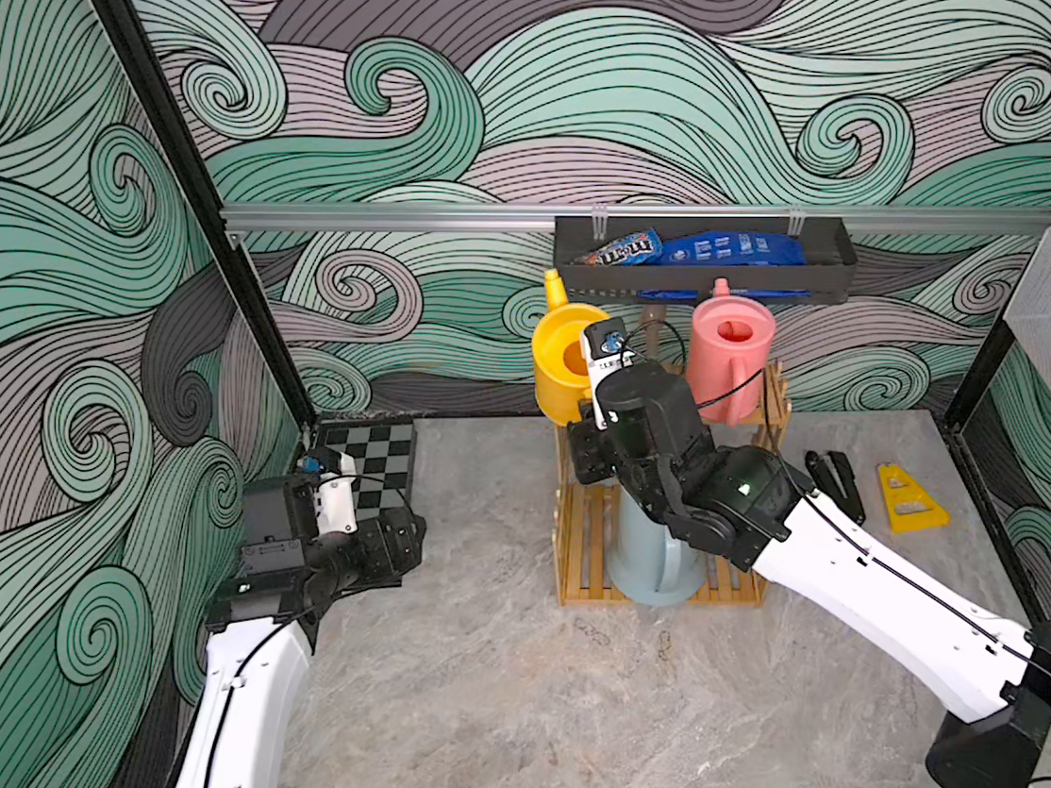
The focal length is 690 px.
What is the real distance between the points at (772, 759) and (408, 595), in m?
0.55
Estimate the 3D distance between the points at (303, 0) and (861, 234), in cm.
78.7
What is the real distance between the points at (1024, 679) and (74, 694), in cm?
88.7
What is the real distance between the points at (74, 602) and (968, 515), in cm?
121.3
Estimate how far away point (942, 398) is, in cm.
125.6
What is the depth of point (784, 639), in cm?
95.5
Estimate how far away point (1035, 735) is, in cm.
41.6
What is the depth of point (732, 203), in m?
0.97
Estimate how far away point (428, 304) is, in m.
1.11
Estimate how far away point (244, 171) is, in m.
0.94
